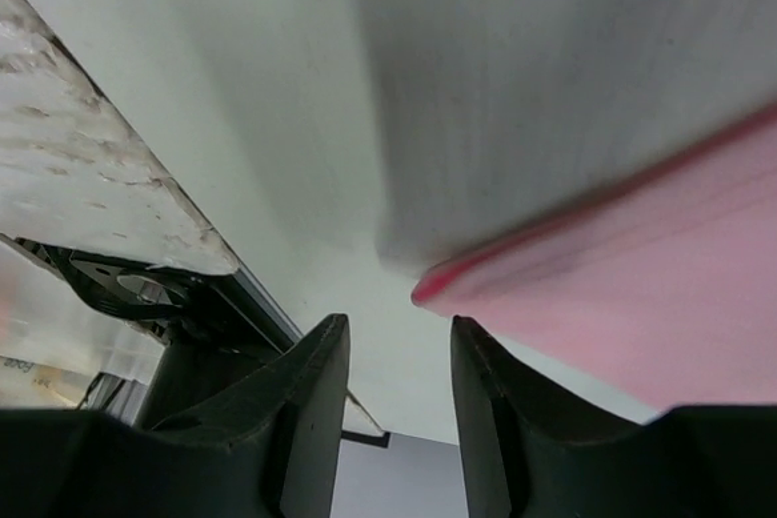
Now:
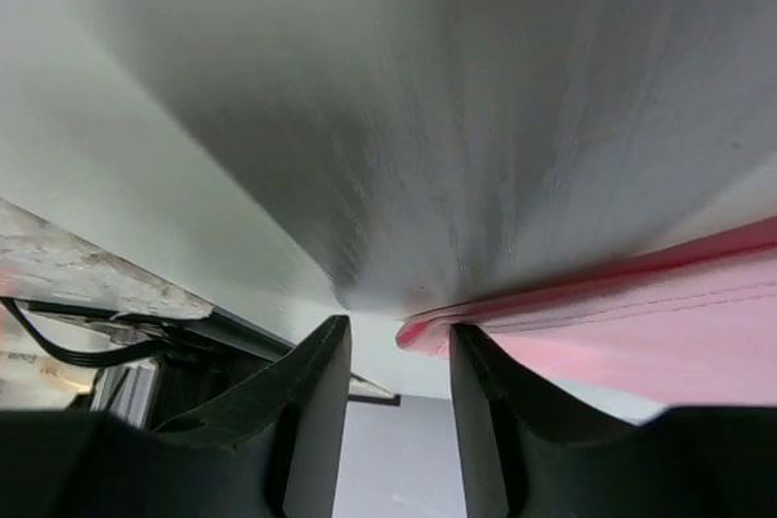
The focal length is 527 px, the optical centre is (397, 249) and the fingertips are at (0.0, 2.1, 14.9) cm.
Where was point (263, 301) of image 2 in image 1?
[288, 255]
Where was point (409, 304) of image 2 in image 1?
[427, 252]
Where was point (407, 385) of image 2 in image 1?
[397, 421]
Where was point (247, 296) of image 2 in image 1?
[275, 247]
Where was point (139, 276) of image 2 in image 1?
[189, 210]
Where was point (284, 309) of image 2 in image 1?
[305, 266]
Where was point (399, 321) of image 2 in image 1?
[415, 279]
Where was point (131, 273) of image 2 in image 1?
[184, 205]
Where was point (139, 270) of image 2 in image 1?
[190, 205]
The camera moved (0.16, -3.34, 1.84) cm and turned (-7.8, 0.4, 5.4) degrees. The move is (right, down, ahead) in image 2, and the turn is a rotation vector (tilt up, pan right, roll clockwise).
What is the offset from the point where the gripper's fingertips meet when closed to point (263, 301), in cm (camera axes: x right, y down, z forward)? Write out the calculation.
Same point in image 1: (288, 255)
Lens distortion: small
Corrected for the turn = (288, 255) rotated by (7.8, -0.4, -5.4) degrees = (281, 194)
Disparity in y = 194 - 301 = -107 px
Pixels from centre = 194 - 249 = -55 px
Depth = (focal length · move down - pixels from centre · move ahead) / disparity = (527 · (-3.34) - (-55) · 1.84) / (-107) = (-1760.18 - (-101.2)) / (-107) = -1658.98 / (-107) = 15.5 cm
Right of the camera = (x - centre x) · depth / focal length = (263 - 397) · 15.5 / 527 = -3.9 cm
Down from the camera = (y - centre y) · depth / focal length = (301 - 249) · 15.5 / 527 = 1.5 cm
From the fingertips = (right, down, depth) - fingertips = (-3.9, 1.5, 15.5) - (0.0, 2.1, 14.9) = (-3.9, -0.6, 0.6) cm
Between the fingers? maybe
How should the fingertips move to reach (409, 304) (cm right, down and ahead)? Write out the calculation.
Same point in image 1: (427, 252)
Lens distortion: small
Corrected for the turn = (427, 252) rotated by (7.8, -0.4, -5.4) degrees = (420, 177)
Disparity in y = 177 - 304 = -127 px
Pixels from centre = 177 - 249 = -72 px
Depth = (focal length · move down - pixels from centre · move ahead) / disparity = (527 · (-3.34) - (-72) · 1.84) / (-127) = (-1760.18 - (-132.48)) / (-127) = -1627.7 / (-127) = 12.8 cm
Right of the camera = (x - centre x) · depth / focal length = (409 - 397) · 12.8 / 527 = 0.3 cm
Down from the camera = (y - centre y) · depth / focal length = (304 - 249) · 12.8 / 527 = 1.3 cm
From the fingertips = (right, down, depth) - fingertips = (0.3, 1.3, 12.8) - (0.0, 2.1, 14.9) = (0.3, -0.8, -2.1) cm
Between the fingers? no
